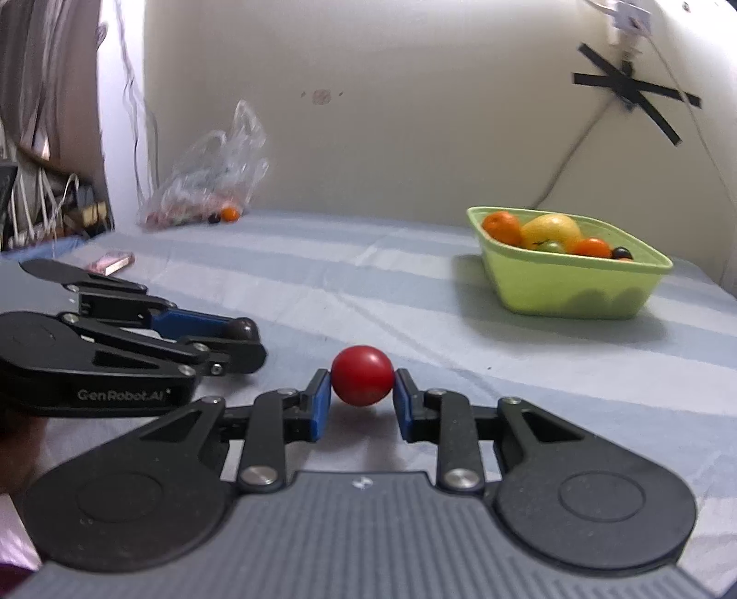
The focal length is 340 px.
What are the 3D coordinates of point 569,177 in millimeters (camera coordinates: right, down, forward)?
(306, -175, 415)

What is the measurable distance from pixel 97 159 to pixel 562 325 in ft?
3.298

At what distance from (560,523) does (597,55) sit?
558mm

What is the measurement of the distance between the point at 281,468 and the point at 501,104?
0.522m

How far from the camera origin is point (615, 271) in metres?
0.188

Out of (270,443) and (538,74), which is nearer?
(270,443)

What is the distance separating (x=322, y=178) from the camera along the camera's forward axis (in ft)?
1.934

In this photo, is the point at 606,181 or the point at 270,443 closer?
the point at 270,443

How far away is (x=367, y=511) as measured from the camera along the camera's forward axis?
1.93 inches

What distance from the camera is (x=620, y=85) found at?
0.309 metres

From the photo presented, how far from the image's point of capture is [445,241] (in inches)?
16.28

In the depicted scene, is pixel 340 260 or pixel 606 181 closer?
pixel 340 260

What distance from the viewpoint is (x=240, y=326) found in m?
0.171

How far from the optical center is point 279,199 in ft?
2.114

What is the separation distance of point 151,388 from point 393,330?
16.6cm

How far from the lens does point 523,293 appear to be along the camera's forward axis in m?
0.224

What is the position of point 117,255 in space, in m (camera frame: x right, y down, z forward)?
(-0.348, -0.059, 0.401)
